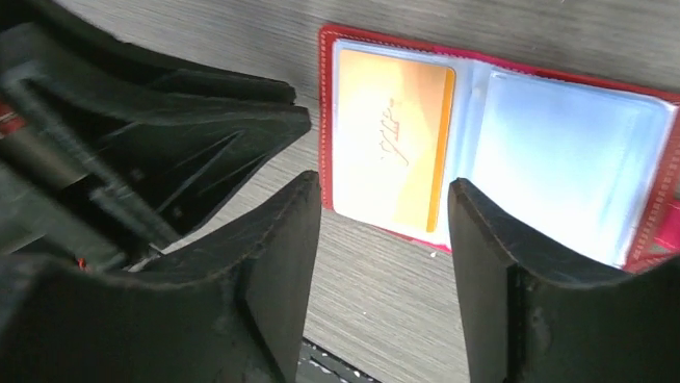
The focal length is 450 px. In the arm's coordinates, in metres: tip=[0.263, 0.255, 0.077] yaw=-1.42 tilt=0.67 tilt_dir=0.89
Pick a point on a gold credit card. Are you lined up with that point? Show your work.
Gold credit card: pixel (394, 91)
Where the gripper would land if lowered vertically: (446, 130)
Gap right in the image ≈ -0.024 m
Gap up in the image ≈ 0.014 m
Image right, in the arm's axes = (cos(yaw), sin(yaw)) = (cos(-1.42), sin(-1.42)) = (0.150, -0.989)
Image up, in the arm's axes = (-sin(yaw), cos(yaw)) = (0.989, 0.150)
Move = gap right × image right + gap up × image up = -0.024 × (0.150, -0.989) + 0.014 × (0.989, 0.150) = (0.010, 0.026) m
New position = tip + move = (0.263, 0.255) + (0.010, 0.026) = (0.273, 0.281) m
Distance to move = √(0.010² + 0.026²) = 0.028 m
Lined up (within 0.02 m)? 0.028 ≥ 0.02, so no
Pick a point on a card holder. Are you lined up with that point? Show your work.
Card holder: pixel (569, 143)
Where the gripper would land if lowered vertically: (446, 130)
Gap right in the image ≈ 0.050 m
Gap up in the image ≈ 0.005 m, ignoring height (the point only appears below the landing spot because of the viewpoint)
Image right, in the arm's axes = (cos(yaw), sin(yaw)) = (cos(-1.42), sin(-1.42)) = (0.150, -0.989)
Image up, in the arm's axes = (-sin(yaw), cos(yaw)) = (0.989, 0.150)
Move = gap right × image right + gap up × image up = 0.050 × (0.150, -0.989) + 0.005 × (0.989, 0.150) = (0.012, -0.049) m
New position = tip + move = (0.263, 0.255) + (0.012, -0.049) = (0.275, 0.206) m
Distance to move = √(0.012² + (-0.049)²) = 0.050 m
Lined up (within 0.02 m)? 0.050 ≥ 0.02, so no
